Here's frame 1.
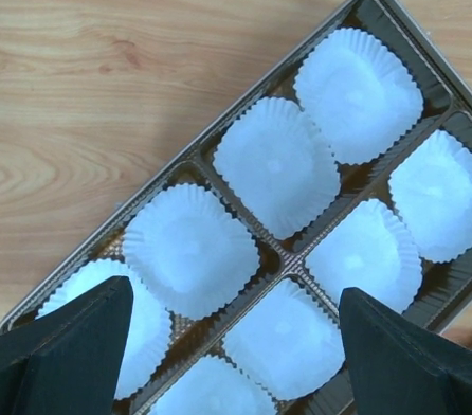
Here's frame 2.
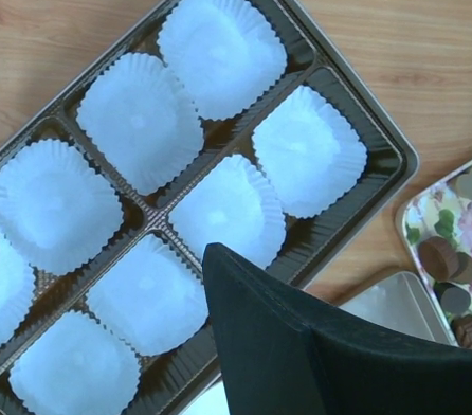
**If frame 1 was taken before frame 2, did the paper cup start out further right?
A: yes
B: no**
A: yes

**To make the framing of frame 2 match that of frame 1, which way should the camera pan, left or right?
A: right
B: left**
B: left

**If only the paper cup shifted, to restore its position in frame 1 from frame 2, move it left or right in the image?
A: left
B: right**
B: right

